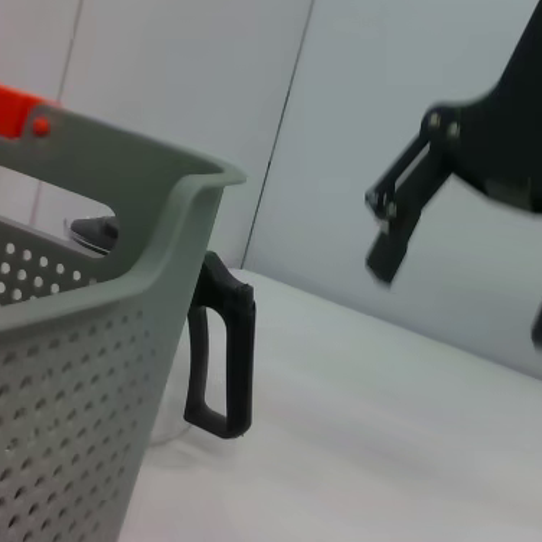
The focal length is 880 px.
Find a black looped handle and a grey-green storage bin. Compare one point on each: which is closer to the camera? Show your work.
Black looped handle: pixel (221, 293), depth ≈ 51.0 cm
Grey-green storage bin: pixel (30, 343), depth ≈ 26.1 cm
Depths: 26.1 < 51.0
Closer to the camera: grey-green storage bin
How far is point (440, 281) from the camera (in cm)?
95.1
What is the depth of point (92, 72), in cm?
66.8
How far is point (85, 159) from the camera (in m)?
0.419
